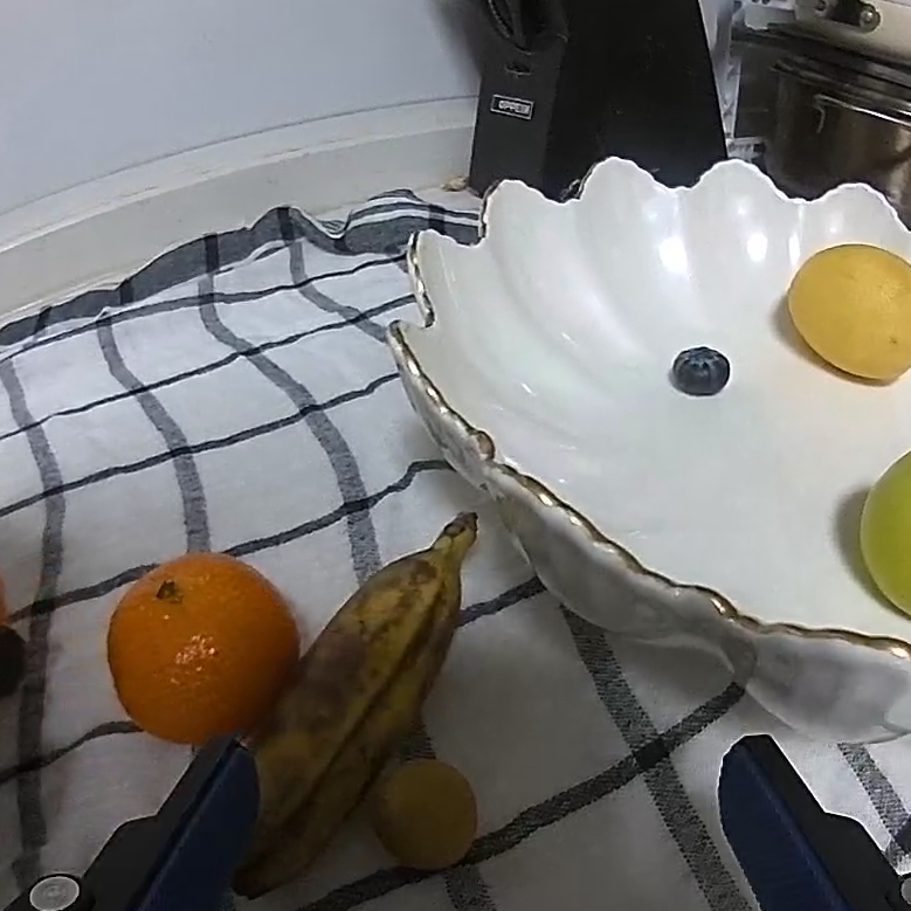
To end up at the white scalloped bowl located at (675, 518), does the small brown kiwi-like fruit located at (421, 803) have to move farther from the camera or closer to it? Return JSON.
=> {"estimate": "farther"}
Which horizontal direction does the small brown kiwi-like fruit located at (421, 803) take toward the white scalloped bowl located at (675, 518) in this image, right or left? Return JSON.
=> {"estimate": "right"}
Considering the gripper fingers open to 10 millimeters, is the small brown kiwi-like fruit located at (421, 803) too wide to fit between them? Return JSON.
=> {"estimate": true}
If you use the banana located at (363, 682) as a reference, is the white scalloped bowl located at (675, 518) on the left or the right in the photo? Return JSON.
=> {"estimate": "right"}
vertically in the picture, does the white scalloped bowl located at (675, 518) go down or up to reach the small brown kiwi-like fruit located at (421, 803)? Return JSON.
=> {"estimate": "down"}
